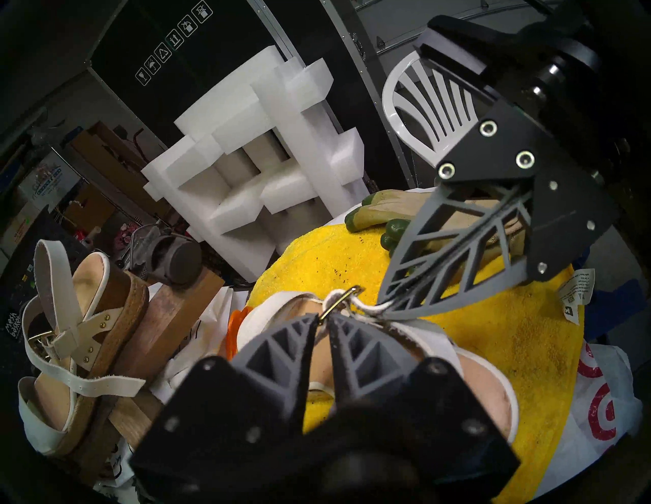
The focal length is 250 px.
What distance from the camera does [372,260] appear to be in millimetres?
244

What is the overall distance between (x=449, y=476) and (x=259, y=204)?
99.0 centimetres

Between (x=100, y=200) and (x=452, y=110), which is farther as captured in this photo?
(x=100, y=200)

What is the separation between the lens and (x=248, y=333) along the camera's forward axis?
226 millimetres

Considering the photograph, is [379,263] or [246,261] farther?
[246,261]

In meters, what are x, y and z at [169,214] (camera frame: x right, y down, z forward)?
(-1.277, -0.295, 1.934)

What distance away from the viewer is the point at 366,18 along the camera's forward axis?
2.129 meters

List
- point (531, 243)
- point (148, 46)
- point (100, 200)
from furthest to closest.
point (100, 200) > point (148, 46) > point (531, 243)

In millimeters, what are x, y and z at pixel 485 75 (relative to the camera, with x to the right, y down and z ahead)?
(60, -65, 78)

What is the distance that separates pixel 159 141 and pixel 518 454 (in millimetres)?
1583

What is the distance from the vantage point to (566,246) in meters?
0.068

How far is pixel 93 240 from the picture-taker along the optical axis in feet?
4.842

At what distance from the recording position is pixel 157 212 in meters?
2.030

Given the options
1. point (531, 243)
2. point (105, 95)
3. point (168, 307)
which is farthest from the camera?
point (105, 95)

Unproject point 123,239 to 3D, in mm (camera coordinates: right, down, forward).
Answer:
(-1578, -83, 1755)

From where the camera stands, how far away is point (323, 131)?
0.785 metres

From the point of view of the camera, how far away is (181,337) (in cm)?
24.8

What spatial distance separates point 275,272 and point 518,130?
309 mm

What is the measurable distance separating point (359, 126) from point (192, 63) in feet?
2.393

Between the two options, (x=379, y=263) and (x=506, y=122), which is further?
(x=379, y=263)

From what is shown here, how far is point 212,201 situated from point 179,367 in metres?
0.931

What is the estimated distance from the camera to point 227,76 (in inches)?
32.21

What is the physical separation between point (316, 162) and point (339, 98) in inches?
14.06
